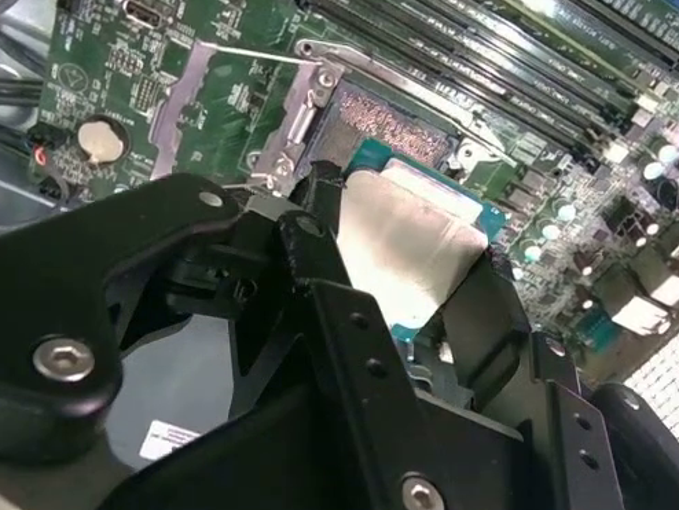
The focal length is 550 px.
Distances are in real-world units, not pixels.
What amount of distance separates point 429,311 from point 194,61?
111mm

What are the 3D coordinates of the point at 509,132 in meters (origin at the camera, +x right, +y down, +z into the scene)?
(0.076, -0.055, 0.240)

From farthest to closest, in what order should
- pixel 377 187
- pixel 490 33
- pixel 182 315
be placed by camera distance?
1. pixel 490 33
2. pixel 377 187
3. pixel 182 315

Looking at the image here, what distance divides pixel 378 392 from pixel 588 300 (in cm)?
23.7

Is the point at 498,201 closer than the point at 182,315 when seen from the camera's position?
No

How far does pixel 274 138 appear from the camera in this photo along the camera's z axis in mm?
248

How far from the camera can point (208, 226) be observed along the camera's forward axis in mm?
96

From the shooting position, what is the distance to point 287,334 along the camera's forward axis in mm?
94

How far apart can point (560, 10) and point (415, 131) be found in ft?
0.240

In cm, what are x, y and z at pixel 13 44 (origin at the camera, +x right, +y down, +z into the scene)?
(-14.6, -9.4, 25.1)

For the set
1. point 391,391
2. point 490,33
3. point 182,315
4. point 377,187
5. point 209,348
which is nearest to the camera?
point 391,391

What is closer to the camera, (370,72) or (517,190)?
(370,72)

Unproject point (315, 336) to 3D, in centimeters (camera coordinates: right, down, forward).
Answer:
(-0.4, 1.2, 8.3)

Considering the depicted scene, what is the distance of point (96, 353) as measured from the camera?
2.50 inches

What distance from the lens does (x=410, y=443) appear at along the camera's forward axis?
6.7 cm

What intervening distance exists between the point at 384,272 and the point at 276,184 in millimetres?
122

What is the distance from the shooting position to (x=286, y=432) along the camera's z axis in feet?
0.233

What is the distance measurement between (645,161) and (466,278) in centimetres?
14.6

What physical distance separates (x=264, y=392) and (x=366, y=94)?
0.542 feet

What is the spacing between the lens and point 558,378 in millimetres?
106

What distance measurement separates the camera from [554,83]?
0.738ft

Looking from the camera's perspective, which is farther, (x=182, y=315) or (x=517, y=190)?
(x=517, y=190)

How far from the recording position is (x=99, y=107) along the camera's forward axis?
248 mm
